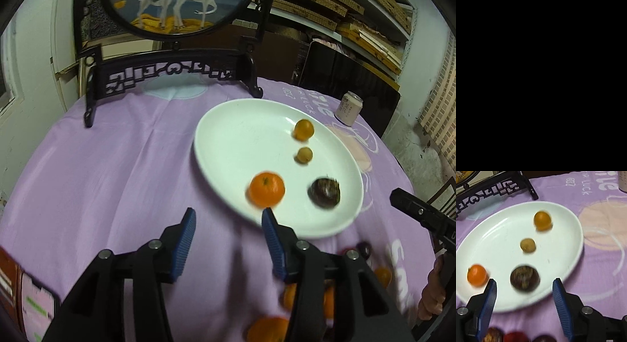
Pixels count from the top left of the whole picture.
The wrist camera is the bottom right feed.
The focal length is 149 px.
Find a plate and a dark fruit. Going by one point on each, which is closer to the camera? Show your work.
Plate: at (554, 264), depth ≈ 22.9 cm
Dark fruit: at (525, 278), depth ≈ 19.9 cm
Compare the depths: 19.9 < 22.9
Closer to the camera: dark fruit
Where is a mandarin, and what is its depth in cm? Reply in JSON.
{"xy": [477, 275], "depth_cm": 23.3}
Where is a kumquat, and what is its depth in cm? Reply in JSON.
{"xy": [542, 220], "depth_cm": 28.2}
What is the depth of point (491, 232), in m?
0.35
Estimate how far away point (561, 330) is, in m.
0.16
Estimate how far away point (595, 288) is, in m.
0.18
